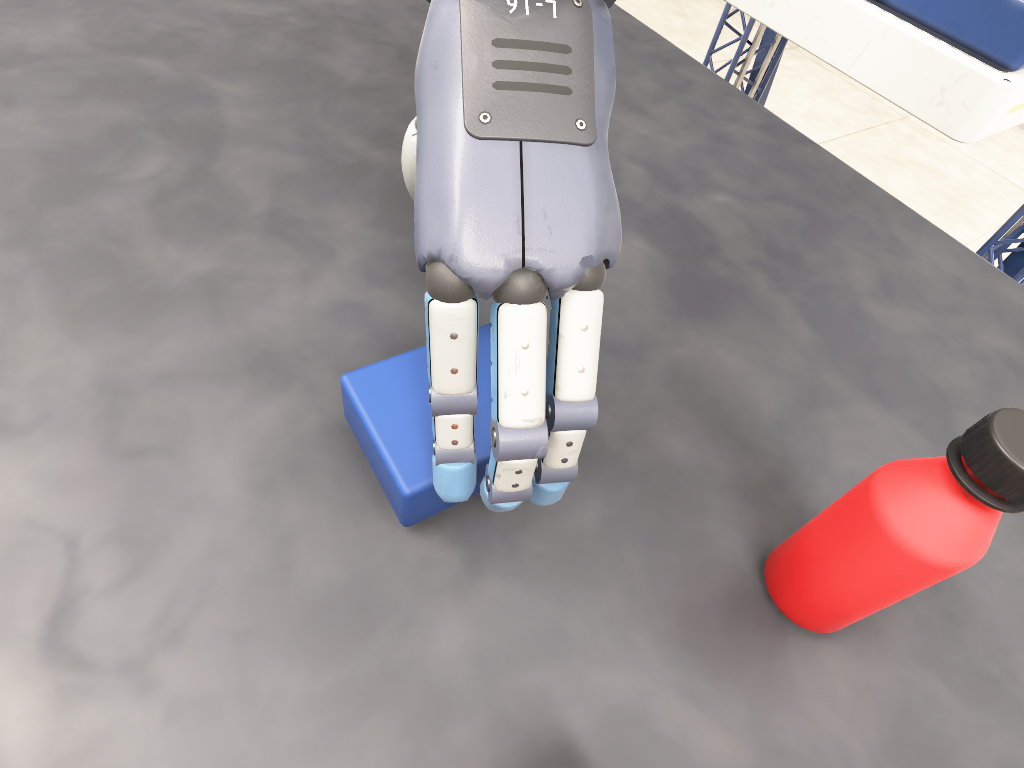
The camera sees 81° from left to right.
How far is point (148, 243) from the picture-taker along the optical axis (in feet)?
0.984

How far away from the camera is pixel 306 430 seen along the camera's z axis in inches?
9.81

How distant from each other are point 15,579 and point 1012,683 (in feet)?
1.190

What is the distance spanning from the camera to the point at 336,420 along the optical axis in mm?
254

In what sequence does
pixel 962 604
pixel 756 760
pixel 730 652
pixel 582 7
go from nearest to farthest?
1. pixel 582 7
2. pixel 756 760
3. pixel 730 652
4. pixel 962 604

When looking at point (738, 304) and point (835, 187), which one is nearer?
point (738, 304)

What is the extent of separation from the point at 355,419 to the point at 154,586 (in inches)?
3.45

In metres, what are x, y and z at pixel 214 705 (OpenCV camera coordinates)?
(-0.093, 0.100, 0.186)

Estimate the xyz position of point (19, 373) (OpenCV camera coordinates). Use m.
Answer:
(-0.203, -0.004, 0.245)

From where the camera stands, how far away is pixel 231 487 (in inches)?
9.03

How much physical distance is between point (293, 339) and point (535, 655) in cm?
17.4

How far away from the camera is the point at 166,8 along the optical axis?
447 millimetres

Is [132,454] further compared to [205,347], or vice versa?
[205,347]

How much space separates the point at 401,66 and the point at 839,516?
0.423 metres

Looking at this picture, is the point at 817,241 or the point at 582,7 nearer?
the point at 582,7

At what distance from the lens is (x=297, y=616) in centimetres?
20.5

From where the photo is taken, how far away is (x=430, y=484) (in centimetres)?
21.1

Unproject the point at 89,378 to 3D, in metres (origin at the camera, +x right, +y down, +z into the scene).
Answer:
(-0.177, -0.002, 0.249)

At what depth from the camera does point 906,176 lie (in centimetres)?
209.4

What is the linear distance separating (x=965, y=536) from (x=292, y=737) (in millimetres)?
207

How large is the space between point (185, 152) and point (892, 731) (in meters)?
0.438

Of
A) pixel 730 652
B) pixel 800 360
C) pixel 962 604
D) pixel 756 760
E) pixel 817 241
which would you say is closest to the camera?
pixel 756 760

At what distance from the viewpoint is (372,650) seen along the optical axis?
0.663ft
